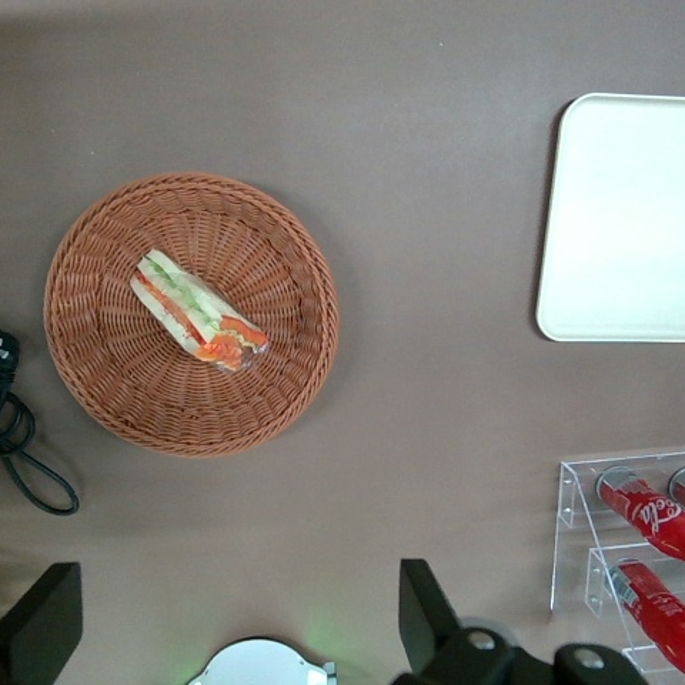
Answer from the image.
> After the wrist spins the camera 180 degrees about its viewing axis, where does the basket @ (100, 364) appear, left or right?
right
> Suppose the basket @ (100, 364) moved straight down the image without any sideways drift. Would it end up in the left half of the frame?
yes
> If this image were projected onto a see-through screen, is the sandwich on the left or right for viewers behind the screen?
right
